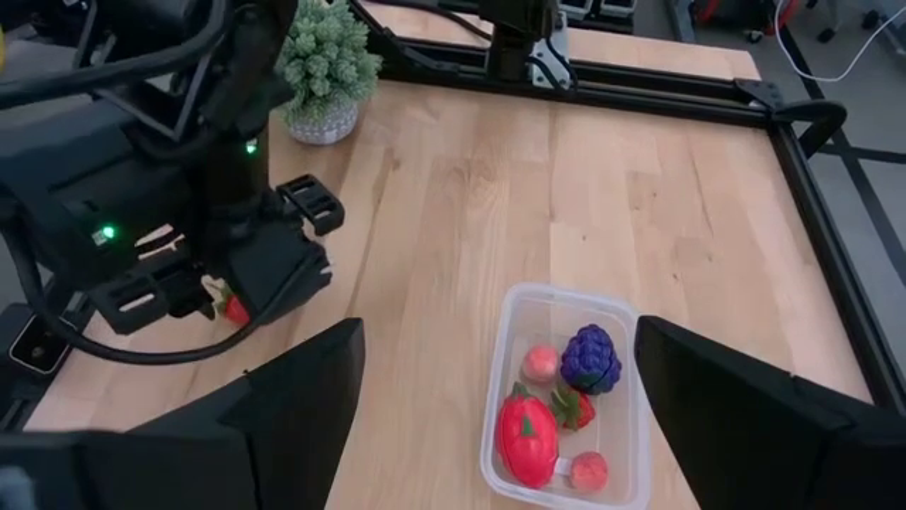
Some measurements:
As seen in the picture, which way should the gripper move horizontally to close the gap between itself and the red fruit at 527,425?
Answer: right
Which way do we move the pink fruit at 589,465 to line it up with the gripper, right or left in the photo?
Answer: left
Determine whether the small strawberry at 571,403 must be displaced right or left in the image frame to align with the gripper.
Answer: left
